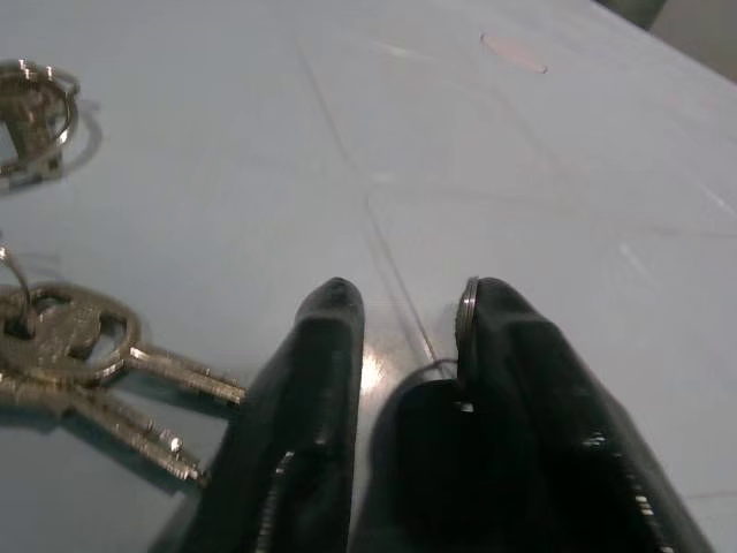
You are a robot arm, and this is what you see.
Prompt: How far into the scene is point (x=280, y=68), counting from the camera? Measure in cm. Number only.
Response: 19.0

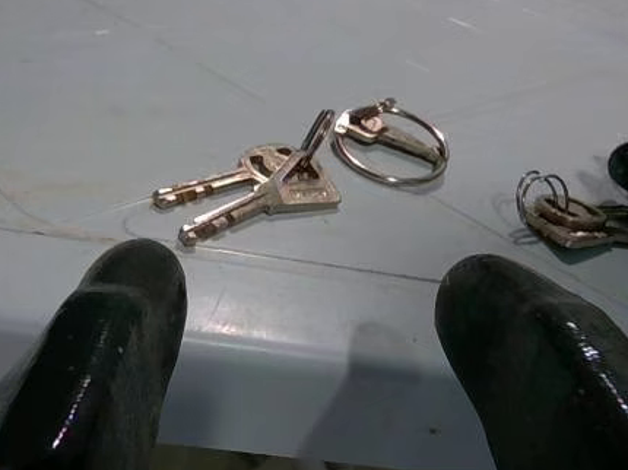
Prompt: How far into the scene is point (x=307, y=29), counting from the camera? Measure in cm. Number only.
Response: 29.8

